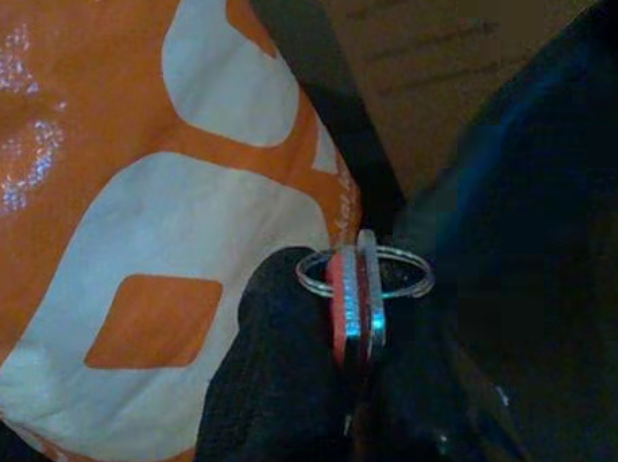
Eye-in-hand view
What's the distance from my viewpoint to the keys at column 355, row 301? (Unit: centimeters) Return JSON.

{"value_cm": 7.0}

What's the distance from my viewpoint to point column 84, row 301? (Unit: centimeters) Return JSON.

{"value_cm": 26.4}

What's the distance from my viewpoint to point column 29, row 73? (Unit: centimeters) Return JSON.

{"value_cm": 24.2}

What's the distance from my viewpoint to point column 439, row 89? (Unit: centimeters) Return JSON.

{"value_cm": 42.9}

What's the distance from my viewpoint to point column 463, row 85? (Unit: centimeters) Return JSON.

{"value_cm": 42.1}

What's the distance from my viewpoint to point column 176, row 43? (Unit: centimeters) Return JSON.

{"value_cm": 30.1}

